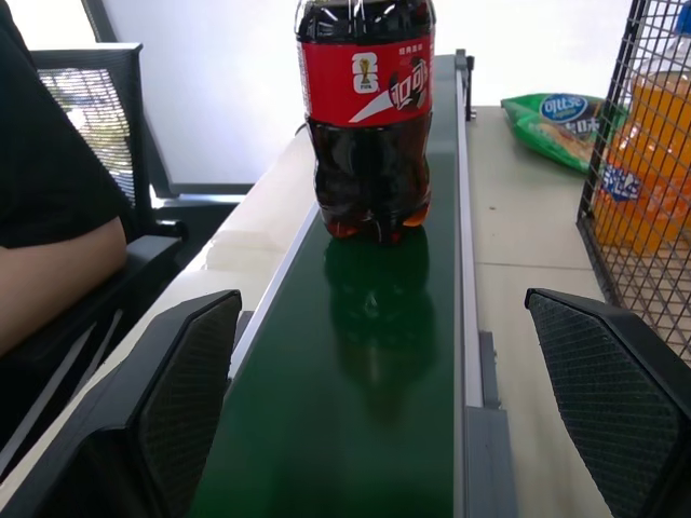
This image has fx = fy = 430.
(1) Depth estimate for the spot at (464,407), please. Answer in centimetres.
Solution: 14.2
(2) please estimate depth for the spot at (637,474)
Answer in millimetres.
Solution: 63
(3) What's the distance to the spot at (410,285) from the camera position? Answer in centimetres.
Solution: 19.8
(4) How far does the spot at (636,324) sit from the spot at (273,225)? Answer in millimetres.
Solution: 359
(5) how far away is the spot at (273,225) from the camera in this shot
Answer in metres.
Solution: 0.409
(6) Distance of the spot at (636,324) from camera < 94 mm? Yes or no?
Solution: yes
